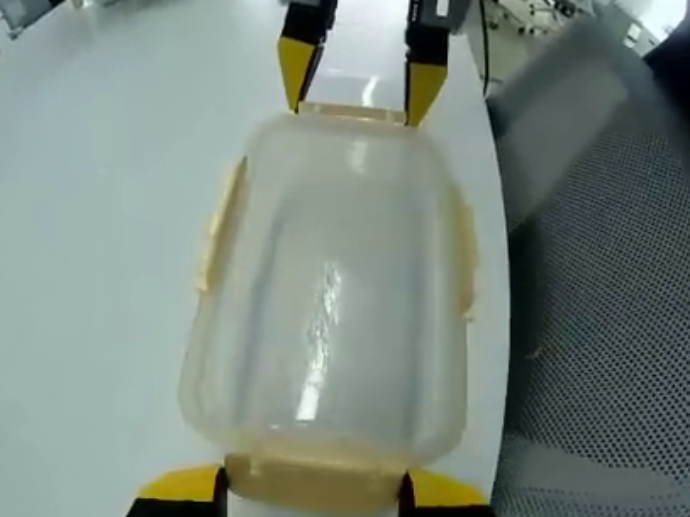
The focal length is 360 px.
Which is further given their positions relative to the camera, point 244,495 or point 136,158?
point 136,158

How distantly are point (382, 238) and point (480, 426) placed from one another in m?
0.140

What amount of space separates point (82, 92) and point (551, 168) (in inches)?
22.63

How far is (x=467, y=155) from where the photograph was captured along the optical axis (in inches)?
12.53

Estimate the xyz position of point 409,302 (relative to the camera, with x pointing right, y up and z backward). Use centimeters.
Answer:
(4.0, -2.6, -21.7)

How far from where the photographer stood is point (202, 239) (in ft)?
0.828

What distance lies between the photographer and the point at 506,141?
361mm

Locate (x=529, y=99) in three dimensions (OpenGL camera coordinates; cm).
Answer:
(20.4, 18.0, -33.1)

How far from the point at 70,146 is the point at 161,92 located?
0.123 m

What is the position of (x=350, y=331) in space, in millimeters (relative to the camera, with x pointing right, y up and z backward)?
(3, -42, -203)

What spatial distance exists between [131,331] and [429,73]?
249 millimetres

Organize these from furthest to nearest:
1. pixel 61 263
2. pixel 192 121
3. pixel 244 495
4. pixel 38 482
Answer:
pixel 192 121 > pixel 61 263 > pixel 38 482 > pixel 244 495

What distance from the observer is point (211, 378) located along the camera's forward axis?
186mm

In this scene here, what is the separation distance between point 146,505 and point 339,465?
66 mm

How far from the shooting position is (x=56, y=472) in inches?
6.18

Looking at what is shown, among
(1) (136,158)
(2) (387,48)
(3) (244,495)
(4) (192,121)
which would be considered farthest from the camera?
(2) (387,48)

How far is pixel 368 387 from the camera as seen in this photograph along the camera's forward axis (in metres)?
0.188

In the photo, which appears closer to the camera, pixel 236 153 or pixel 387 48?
pixel 236 153

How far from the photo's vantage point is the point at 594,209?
0.244 meters

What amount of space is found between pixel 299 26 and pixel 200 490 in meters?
0.213

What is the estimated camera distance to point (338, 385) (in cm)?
18.7

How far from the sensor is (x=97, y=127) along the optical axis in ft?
1.041
